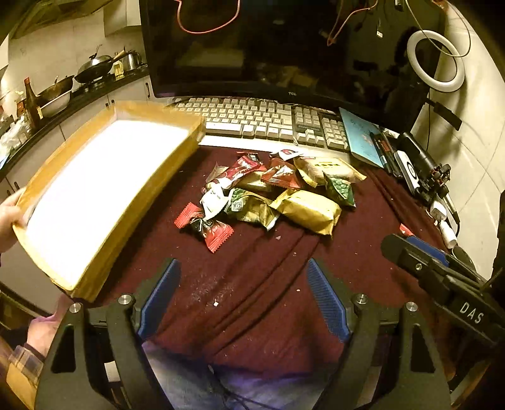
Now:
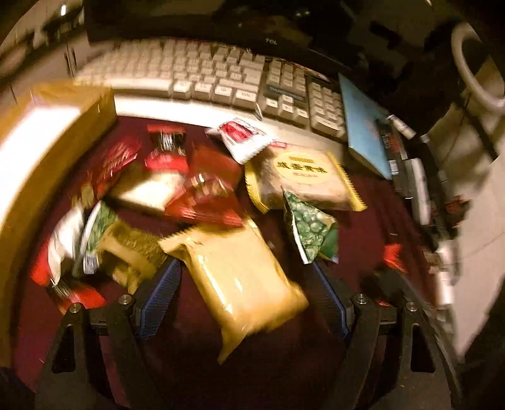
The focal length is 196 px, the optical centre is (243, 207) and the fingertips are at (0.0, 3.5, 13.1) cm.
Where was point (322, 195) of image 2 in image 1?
[341, 174]
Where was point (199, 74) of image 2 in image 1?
[255, 121]
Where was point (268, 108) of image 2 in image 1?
[300, 138]
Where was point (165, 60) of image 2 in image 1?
[229, 111]
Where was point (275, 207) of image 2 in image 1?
[319, 184]
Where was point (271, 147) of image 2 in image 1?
[308, 157]
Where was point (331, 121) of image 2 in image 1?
[339, 140]
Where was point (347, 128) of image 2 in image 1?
[349, 142]
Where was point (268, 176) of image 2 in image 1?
[311, 170]
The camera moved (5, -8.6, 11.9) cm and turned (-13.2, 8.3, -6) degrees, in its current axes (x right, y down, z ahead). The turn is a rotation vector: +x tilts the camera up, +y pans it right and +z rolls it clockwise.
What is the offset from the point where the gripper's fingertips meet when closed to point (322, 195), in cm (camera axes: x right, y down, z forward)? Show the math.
In image 1: (341, 174)
Lens distortion: too large to triangulate
Depth ≈ 14.5 cm
Right of the camera ≈ 6.2 cm
Down from the camera ≈ -0.9 cm
From the fingertips = (right, down, depth) - fingertips = (6.2, -0.9, 14.5) - (0.0, 3.5, 13.1) = (6.2, -4.4, 1.4) cm
Would closing now pinch that exact spot? no
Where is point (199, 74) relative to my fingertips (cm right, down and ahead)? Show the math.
In image 1: (255, 121)
Lens distortion: too large to triangulate
Depth ≈ 19.3 cm
Right of the camera ≈ -5.4 cm
Down from the camera ≈ -16.1 cm
From the fingertips = (right, down, depth) - fingertips = (-5.4, -16.1, 19.3) - (0.0, 3.5, 13.1) = (-5.4, -19.6, 6.2) cm
Would closing now pinch that exact spot? no
